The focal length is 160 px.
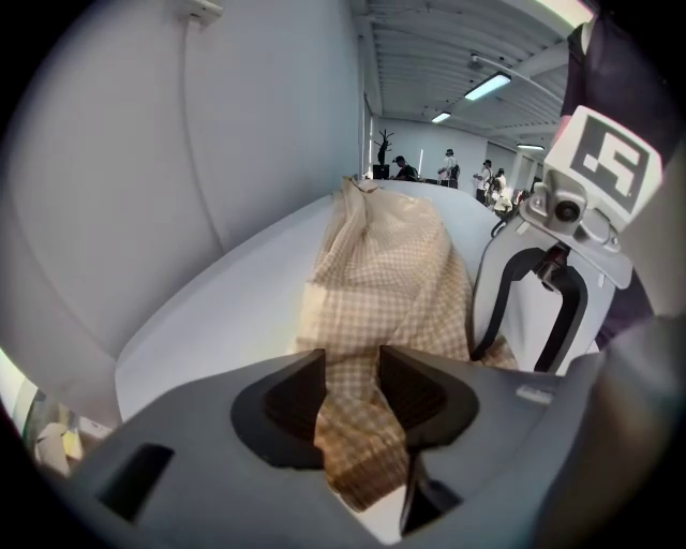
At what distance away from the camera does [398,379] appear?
91mm

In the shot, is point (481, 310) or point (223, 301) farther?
point (223, 301)

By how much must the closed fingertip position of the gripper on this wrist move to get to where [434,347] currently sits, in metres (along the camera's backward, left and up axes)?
(-0.007, -0.065, -0.009)

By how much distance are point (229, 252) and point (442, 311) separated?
0.330 meters

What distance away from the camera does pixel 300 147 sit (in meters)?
0.464

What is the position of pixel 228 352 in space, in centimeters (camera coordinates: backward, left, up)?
(-11.7, 10.5, -7.1)

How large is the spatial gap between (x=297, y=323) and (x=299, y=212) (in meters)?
0.351

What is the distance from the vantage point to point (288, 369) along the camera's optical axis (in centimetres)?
7.6

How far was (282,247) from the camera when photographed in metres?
0.260

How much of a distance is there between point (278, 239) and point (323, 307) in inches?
8.22

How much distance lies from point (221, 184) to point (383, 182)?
2.606 feet

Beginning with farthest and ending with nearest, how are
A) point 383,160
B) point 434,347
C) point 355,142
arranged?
point 383,160, point 355,142, point 434,347

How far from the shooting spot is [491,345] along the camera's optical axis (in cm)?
9.1

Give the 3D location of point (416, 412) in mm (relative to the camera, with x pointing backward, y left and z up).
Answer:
(-69, -39, -78)

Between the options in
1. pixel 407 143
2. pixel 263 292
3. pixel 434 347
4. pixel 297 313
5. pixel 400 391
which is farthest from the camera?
pixel 407 143

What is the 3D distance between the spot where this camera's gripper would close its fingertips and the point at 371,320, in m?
0.025

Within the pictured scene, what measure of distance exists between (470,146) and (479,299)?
4.718 metres

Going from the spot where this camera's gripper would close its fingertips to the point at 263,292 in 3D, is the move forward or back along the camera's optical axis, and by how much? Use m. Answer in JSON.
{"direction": "forward", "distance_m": 0.066}

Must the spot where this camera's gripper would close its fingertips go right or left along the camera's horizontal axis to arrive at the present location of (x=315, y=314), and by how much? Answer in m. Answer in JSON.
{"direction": "left", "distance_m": 0.033}

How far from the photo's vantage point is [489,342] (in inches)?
3.29

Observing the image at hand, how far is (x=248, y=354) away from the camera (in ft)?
0.384

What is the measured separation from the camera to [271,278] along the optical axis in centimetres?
19.6

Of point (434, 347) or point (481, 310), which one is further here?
point (434, 347)

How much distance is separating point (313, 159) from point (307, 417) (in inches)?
29.18

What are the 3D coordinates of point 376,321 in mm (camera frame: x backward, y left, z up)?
(-126, -24, -39)

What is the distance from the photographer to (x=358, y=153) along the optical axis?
151.7 centimetres

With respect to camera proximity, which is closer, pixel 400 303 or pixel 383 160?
pixel 400 303
